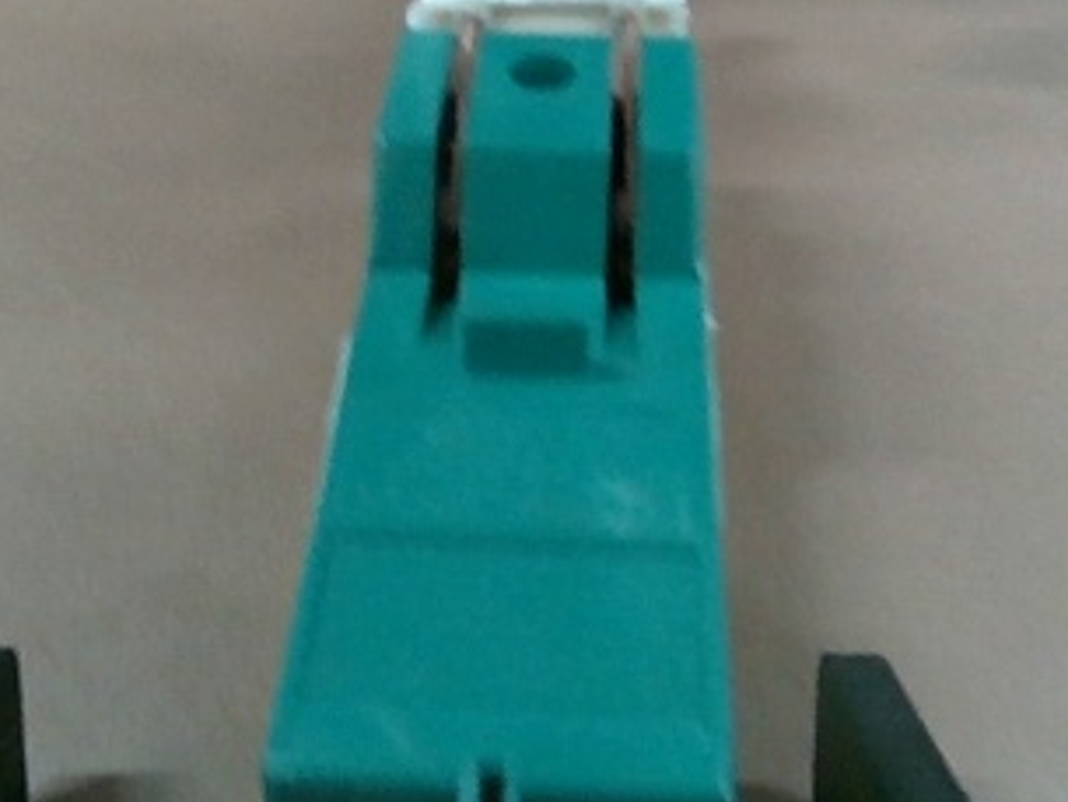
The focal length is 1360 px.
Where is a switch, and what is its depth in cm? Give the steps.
Location: (516, 485)
Opposite edges: (334, 422), (716, 422)
Size in the image = 716 − 334 = 382 px
Physical size ≈ 4.3 cm
Distance = focal length × physical size ÷ size in the image = 1360 × 4.3 ÷ 382 = 15.3 cm
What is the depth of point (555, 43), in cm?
18.3
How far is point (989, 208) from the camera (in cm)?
23.0
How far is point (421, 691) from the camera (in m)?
0.126
